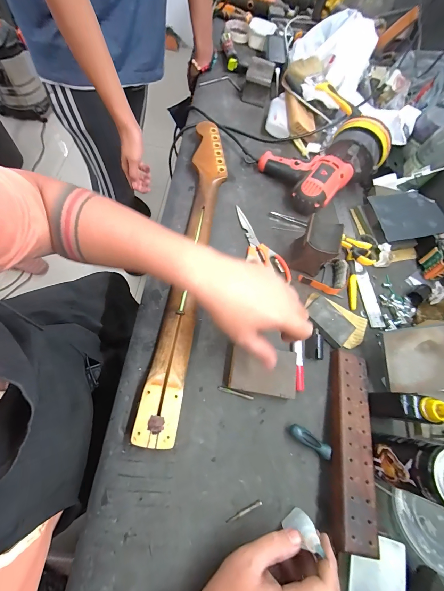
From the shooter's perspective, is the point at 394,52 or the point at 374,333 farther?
the point at 394,52

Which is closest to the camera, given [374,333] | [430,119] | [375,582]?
[375,582]

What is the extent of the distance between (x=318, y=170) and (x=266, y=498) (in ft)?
1.901

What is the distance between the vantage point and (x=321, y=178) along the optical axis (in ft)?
1.642

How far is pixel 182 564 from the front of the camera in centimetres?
30.1

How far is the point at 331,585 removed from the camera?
0.808ft

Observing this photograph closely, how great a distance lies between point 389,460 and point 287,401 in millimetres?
143

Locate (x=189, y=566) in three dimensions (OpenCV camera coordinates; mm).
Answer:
(-40, 333, 301)

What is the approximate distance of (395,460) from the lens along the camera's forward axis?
1.032 ft

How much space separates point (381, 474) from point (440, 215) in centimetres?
50.4

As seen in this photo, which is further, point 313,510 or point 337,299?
point 337,299

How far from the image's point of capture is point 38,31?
1.737 ft

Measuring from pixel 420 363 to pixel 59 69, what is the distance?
94.0 centimetres

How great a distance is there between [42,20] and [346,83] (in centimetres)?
68.8

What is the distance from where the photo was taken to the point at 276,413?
381 mm

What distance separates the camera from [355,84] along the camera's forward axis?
0.617 m

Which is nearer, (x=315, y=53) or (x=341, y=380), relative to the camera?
(x=341, y=380)

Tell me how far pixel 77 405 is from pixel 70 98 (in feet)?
2.372

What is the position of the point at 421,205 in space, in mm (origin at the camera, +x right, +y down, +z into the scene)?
(424, -192, 522)

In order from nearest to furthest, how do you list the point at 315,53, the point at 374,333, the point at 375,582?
the point at 375,582 < the point at 374,333 < the point at 315,53

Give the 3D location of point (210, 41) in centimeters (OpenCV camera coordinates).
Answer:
(-3.0, -65.1, 62.9)

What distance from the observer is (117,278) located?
79.7 centimetres

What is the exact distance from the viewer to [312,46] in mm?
640
